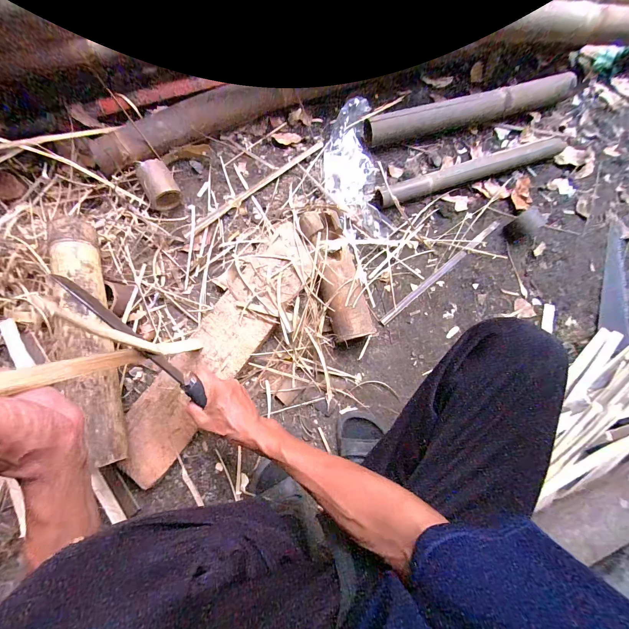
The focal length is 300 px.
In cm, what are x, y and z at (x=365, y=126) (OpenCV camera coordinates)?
(12.2, -44.9, 70.6)

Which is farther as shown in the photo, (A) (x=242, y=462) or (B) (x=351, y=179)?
(B) (x=351, y=179)

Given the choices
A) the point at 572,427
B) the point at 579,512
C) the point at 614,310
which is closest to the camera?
the point at 579,512

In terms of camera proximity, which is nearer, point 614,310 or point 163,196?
point 163,196

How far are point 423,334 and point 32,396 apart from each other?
2.095 feet

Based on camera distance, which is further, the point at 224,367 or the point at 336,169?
the point at 336,169

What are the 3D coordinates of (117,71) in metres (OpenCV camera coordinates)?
(-0.440, -0.543, 0.661)

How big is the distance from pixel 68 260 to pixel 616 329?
3.768ft

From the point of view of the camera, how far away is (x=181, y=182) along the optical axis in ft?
2.268

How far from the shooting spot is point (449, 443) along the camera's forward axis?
35.5 cm

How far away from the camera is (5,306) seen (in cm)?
56.6

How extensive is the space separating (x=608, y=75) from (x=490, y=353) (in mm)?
1043

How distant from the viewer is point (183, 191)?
0.690 m

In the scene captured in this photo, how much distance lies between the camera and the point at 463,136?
0.758 m

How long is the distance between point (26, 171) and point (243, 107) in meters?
0.511

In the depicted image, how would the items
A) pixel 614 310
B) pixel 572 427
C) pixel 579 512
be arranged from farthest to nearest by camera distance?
pixel 614 310, pixel 572 427, pixel 579 512

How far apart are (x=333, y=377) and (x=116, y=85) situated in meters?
0.823

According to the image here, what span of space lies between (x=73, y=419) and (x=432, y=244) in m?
0.706

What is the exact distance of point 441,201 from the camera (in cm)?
72.7

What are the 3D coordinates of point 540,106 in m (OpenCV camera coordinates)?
(0.568, -0.522, 0.743)

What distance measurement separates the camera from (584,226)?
0.739 m

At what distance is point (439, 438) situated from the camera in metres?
0.371

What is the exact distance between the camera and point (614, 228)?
749mm
